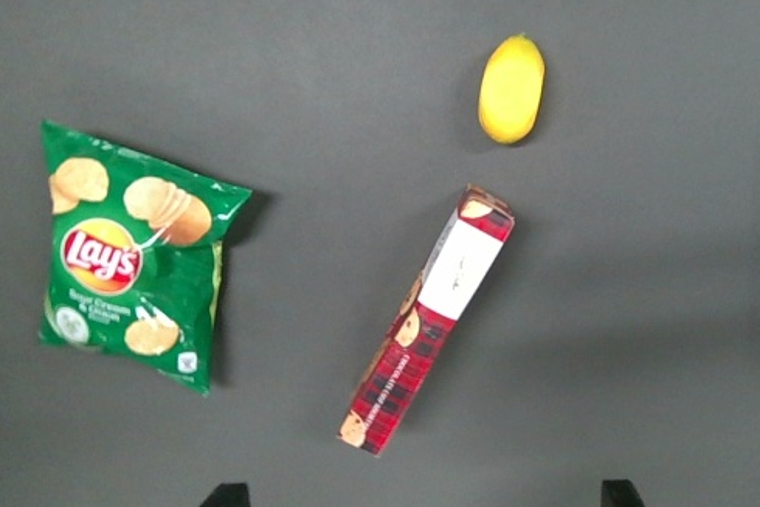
(1) In the wrist view, how should the gripper be shifted to sit in line with the yellow lemon located at (512, 87)? [inches] Use signs: + is right and down.
Solution: 2.0, -6.1
(2) Determine the axial distance between the fingertips and the red cookie box located at (427, 318). [inches]
Solution: 12.9
(3) What's the forward offset of the yellow lemon located at (512, 87) from the fingertips along the tool axis? [inches]
Solution: 12.8
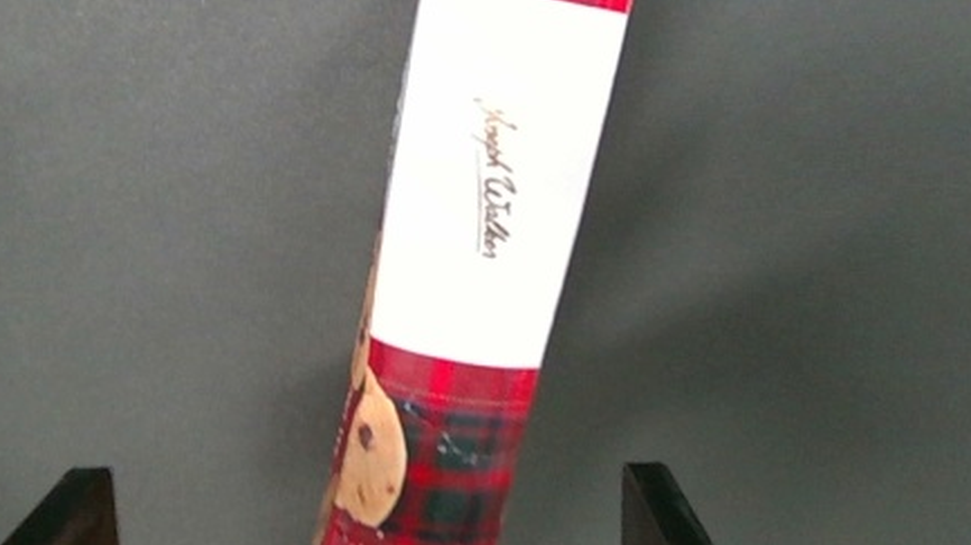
(4) In the wrist view, how should the gripper be shifted to sit in line with the red cookie box located at (496, 200)? [inches] Positive means right and down.
Solution: 1.0, -1.9
(5) Determine the axial distance between the fingertips and the red cookie box located at (496, 200). [inches]
Solution: 0.6
